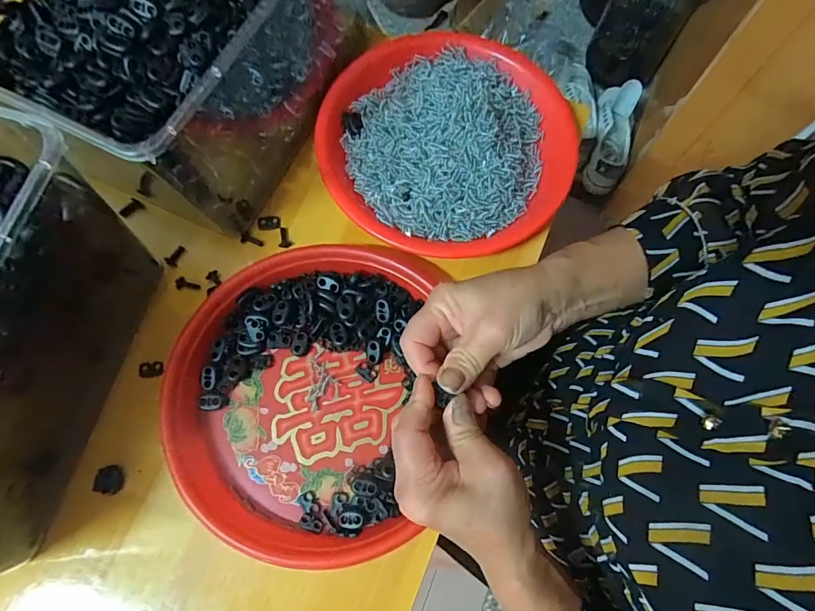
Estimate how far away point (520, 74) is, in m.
0.361
